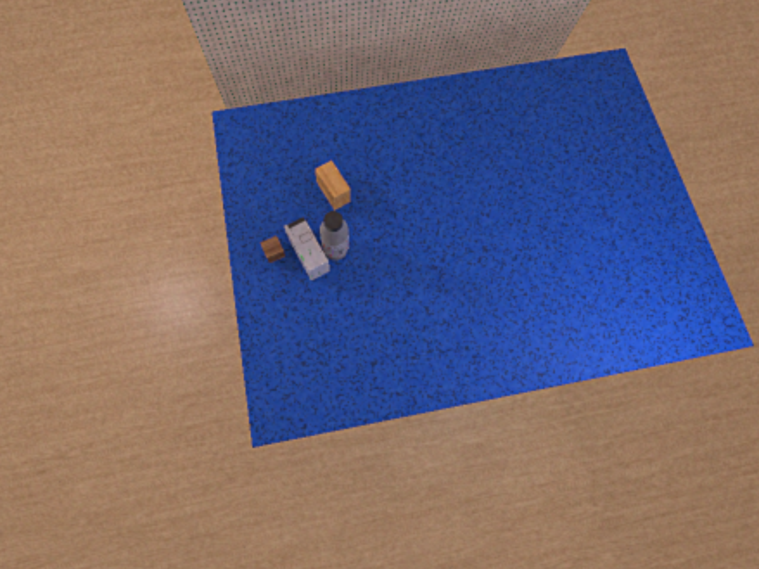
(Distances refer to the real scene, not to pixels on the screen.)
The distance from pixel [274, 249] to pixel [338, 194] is 14.9 centimeters.
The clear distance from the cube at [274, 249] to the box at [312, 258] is 1.8 centimeters.
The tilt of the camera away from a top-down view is 15 degrees.
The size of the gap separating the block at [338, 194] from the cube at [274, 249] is 11.9 centimeters.
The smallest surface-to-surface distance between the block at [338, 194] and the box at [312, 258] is 6.4 centimeters.
